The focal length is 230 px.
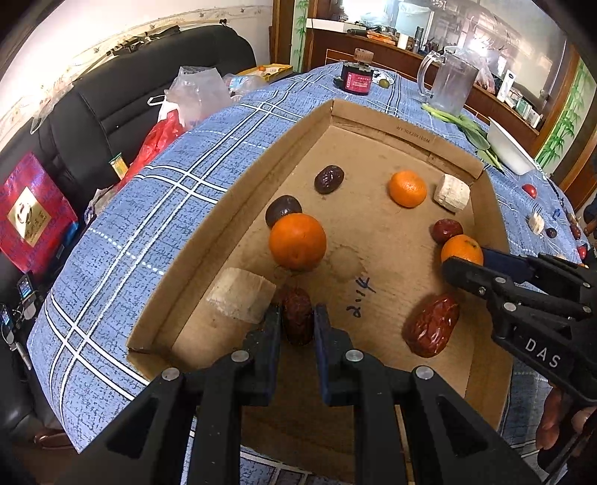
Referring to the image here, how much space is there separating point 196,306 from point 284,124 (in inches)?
8.78

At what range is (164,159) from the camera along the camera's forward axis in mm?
186

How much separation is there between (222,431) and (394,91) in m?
0.563

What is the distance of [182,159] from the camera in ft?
0.614

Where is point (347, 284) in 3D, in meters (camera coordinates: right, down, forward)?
(0.031, 0.021, 0.142)

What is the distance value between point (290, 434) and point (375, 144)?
0.922 feet

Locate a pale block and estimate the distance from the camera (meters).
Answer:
(243, 295), 0.110 meters

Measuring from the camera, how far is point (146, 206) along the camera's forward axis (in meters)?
0.156

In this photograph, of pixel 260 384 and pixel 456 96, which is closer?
pixel 260 384

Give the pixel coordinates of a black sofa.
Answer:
(112, 101)

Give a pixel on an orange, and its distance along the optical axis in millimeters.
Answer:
(462,250), 127 millimeters

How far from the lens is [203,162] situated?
18.9 centimetres

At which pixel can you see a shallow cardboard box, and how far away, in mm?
[231, 209], 138 mm

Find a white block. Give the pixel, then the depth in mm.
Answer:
(452, 193), 169 mm

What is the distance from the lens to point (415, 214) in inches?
7.12

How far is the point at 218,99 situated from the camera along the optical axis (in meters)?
0.564

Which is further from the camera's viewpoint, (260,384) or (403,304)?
(403,304)

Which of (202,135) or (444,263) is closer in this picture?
(444,263)

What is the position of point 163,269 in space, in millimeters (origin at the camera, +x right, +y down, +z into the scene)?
(-91, 13, 137)

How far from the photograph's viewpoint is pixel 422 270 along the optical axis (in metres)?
0.151

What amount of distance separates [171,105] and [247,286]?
2.400 ft

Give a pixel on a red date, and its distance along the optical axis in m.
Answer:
[297,315], 0.114 m

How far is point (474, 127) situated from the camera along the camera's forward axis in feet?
1.053
